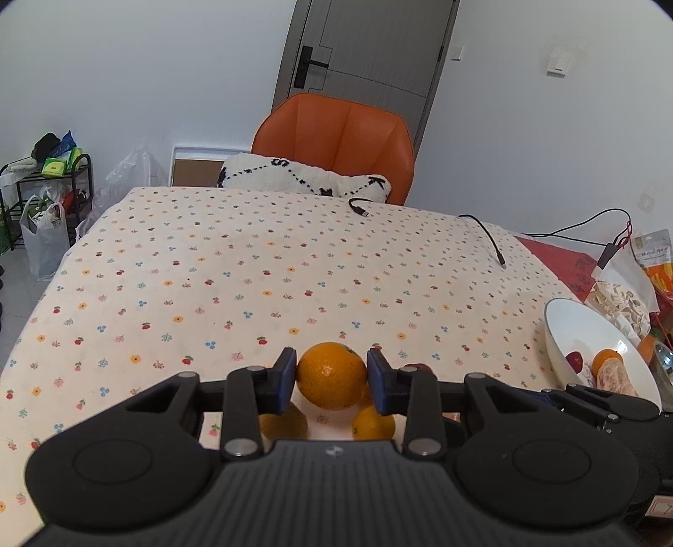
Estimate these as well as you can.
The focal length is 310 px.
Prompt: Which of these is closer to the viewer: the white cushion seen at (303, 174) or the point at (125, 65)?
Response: the white cushion seen at (303, 174)

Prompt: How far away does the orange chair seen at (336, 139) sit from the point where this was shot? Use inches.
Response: 34.8 inches

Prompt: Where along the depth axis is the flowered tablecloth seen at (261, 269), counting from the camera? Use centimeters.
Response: 29.3 centimeters

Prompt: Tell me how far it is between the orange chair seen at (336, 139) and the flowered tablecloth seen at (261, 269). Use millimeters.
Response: 728 millimeters

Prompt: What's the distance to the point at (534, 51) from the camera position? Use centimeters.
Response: 82.8 centimeters

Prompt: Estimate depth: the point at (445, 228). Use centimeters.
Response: 50.8 centimeters

